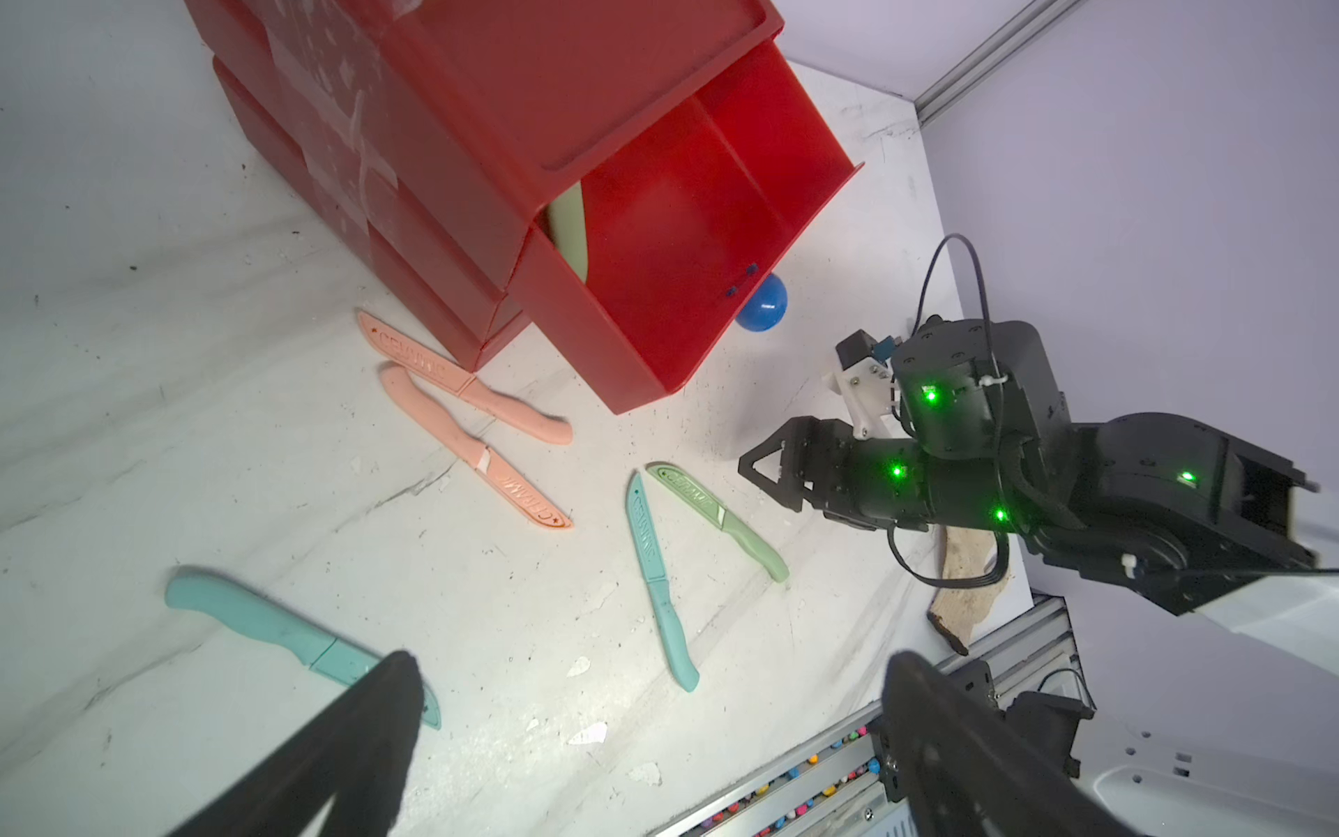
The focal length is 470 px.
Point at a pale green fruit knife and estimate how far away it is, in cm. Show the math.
Location: (676, 480)
Edge pixels: (656, 462), (788, 576)
Span in the image = √((788 − 656)² + (576 − 462)²) = 174 px
True span ≈ 17.0 cm
Depth = focal length × true span / span in the image = 470 × 17.0 / 174 = 45.9 cm
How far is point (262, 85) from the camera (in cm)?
22.1
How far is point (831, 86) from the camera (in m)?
0.632
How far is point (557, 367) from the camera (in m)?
0.389
